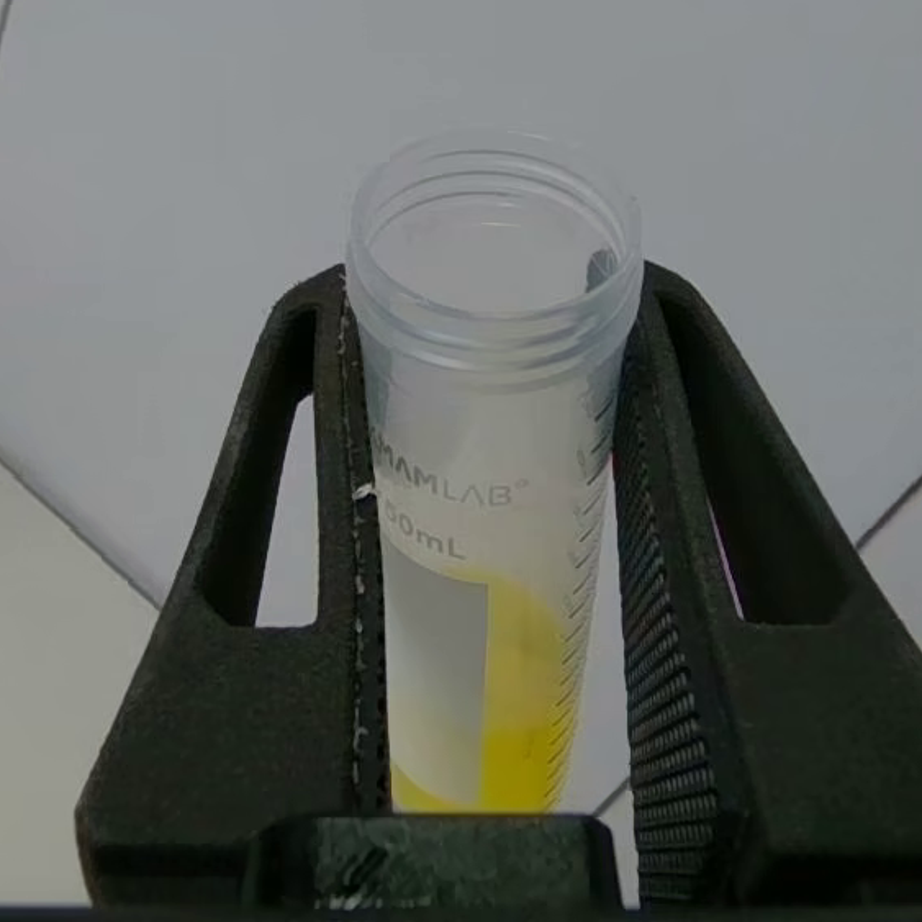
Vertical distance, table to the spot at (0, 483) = 0.0 cm
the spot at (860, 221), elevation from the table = 33.4 cm
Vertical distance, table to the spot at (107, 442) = 5.6 cm
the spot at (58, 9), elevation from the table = 23.1 cm
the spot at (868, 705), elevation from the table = 34.9 cm
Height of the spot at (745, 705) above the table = 34.4 cm
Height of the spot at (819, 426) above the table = 27.2 cm
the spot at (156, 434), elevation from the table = 8.1 cm
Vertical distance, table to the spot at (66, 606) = 0.0 cm
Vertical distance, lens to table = 40.7 cm
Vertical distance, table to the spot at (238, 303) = 16.8 cm
